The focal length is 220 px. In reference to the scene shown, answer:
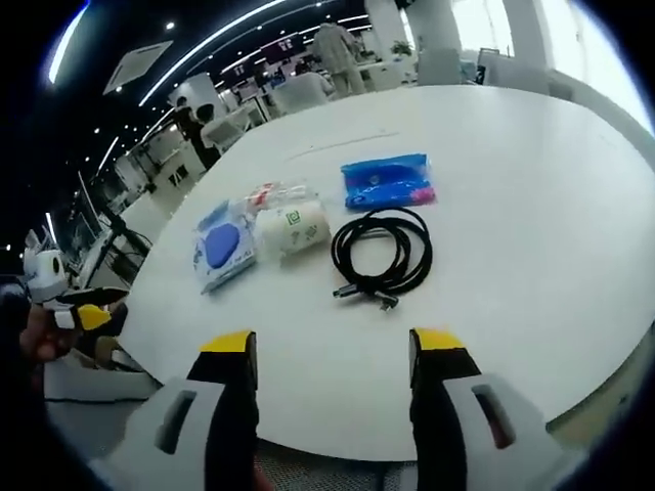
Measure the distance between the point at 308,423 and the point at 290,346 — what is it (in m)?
0.085

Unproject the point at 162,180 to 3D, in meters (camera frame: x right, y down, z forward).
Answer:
(-4.195, -1.523, 3.992)

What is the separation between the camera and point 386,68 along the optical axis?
205.9 centimetres

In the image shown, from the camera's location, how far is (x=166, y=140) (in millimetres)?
3799

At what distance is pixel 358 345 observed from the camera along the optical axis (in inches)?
7.20

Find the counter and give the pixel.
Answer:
(532, 205)

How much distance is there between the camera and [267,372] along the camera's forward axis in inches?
7.37

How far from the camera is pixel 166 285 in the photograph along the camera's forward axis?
34.9 centimetres

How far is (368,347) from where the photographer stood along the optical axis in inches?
7.04

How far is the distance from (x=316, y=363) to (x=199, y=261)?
0.295 metres

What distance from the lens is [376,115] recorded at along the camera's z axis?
57.9 centimetres

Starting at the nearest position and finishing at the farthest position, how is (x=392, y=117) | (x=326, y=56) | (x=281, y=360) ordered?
(x=281, y=360)
(x=392, y=117)
(x=326, y=56)

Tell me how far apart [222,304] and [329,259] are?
16.5 cm

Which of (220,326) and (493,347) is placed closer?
(493,347)

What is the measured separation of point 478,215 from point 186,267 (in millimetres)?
505

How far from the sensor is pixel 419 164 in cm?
28.0

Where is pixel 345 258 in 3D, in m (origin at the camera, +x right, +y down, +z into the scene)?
(0.016, 0.018, 0.242)

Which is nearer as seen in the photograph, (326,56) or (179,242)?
(179,242)
